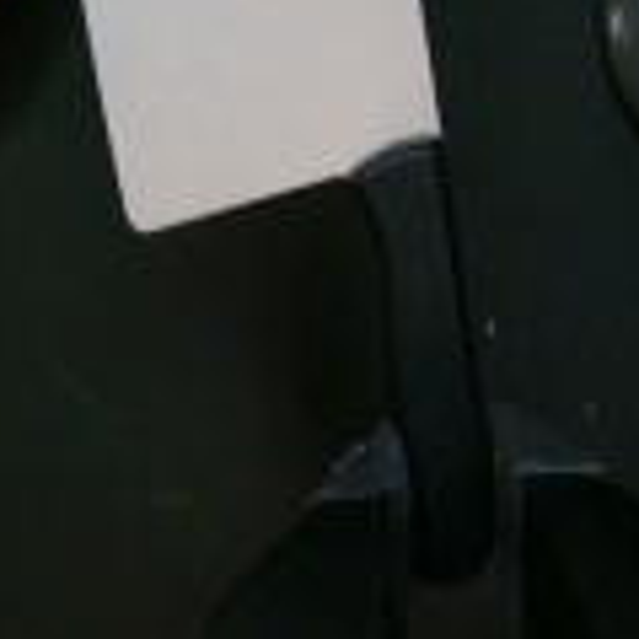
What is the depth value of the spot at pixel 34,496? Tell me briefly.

Roughly 22.9 centimeters.

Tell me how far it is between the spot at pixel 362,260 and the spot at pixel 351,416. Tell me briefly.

approx 3.0 centimeters

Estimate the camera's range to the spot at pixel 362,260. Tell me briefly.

I'd say 21.5 centimeters.

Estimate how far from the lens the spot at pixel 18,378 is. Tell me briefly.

Roughly 23.1 centimeters from the viewpoint.

